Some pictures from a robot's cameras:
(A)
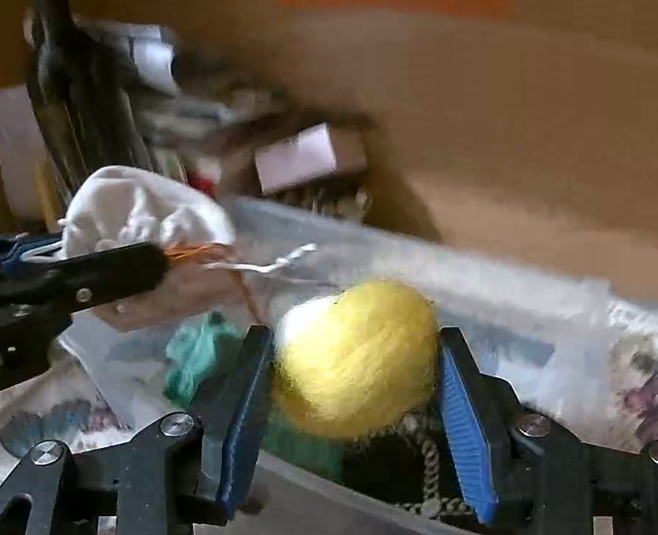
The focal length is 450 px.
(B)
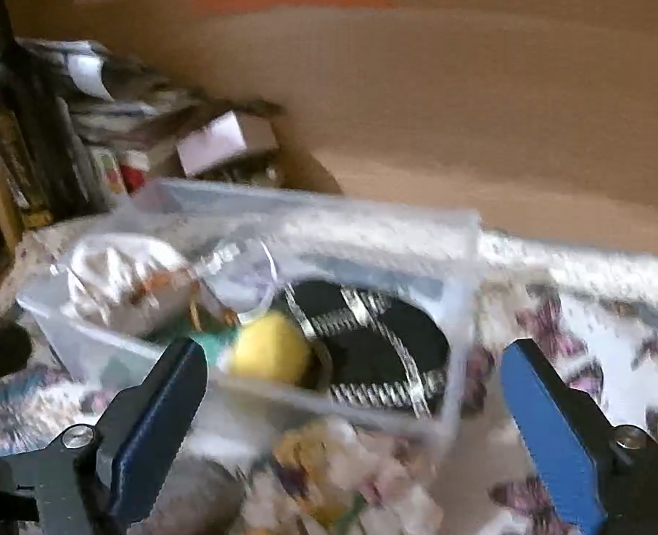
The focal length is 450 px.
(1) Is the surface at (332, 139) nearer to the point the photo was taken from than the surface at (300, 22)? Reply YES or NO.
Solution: NO
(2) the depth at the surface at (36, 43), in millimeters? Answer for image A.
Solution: 265 millimetres
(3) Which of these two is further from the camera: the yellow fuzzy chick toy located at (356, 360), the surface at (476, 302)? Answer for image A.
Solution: the surface at (476, 302)
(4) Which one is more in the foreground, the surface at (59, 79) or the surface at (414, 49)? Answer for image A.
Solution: the surface at (59, 79)
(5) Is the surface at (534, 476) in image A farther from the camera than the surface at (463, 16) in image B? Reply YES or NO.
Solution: NO
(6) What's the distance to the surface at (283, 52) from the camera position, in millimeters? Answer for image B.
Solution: 391 millimetres
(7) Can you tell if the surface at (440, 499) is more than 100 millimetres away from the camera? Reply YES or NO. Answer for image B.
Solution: YES
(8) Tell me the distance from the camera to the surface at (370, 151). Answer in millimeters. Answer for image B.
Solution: 423 millimetres
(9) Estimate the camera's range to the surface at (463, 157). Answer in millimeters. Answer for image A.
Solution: 360 millimetres
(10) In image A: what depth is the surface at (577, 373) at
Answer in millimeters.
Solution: 256 millimetres
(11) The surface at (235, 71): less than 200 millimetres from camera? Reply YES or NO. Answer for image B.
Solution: NO
